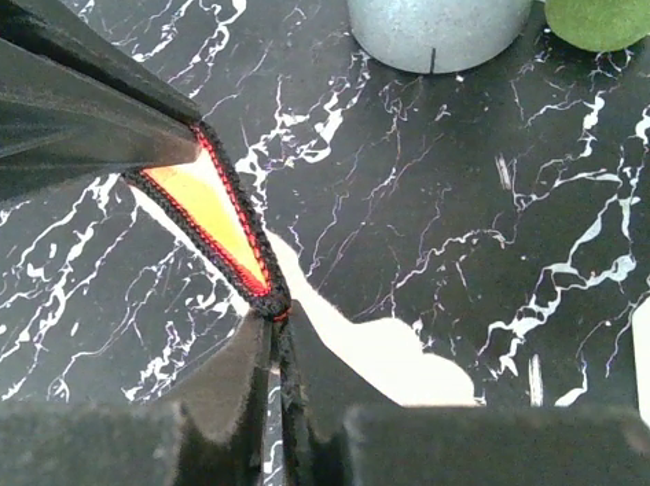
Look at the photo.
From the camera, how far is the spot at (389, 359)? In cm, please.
It's 34.0 cm away.
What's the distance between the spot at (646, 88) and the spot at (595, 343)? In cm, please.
About 19.5 cm.
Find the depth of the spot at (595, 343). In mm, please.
Somewhere near 330 mm.
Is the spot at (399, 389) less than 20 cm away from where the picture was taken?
No
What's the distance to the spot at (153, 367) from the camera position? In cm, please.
35.4 cm.
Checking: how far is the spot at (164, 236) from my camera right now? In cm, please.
Roughly 39.3 cm.
